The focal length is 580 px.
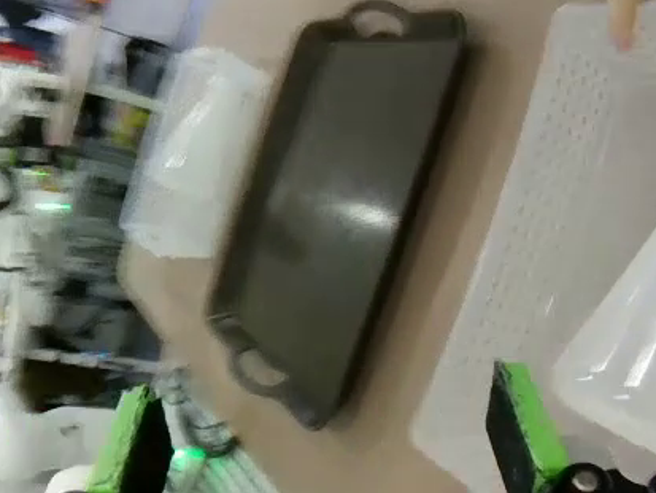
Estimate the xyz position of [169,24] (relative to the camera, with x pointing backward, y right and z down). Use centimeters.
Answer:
(-413.7, -122.2, -172.1)

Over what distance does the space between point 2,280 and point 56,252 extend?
54.6 cm

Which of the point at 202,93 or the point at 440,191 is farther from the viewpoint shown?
the point at 202,93

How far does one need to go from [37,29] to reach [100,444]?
12.184 feet

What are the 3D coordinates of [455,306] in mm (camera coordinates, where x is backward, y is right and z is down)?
(-440, 99, 46)

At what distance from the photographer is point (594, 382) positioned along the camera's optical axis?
0.257m

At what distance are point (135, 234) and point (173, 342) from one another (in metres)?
0.173

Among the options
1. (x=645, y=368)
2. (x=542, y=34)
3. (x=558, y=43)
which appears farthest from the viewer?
(x=542, y=34)

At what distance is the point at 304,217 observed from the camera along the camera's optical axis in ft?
2.031

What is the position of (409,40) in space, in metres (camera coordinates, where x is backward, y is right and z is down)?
(-0.532, 0.079, -0.199)

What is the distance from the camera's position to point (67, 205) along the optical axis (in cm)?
232.8

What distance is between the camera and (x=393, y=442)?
0.459 metres

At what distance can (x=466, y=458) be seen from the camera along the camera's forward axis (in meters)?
0.350

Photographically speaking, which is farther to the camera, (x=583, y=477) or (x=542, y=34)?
(x=542, y=34)

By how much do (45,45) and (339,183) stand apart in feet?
12.699

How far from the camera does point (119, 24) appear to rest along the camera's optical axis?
18.293ft

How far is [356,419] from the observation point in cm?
49.8

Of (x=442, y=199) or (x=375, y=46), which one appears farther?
(x=375, y=46)

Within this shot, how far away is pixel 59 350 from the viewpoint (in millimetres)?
2505

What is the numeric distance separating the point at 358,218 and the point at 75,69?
2.161 meters

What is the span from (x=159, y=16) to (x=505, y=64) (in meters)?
4.653

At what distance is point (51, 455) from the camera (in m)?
0.847

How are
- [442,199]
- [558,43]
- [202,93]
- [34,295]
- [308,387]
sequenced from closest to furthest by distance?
[558,43] → [442,199] → [308,387] → [202,93] → [34,295]
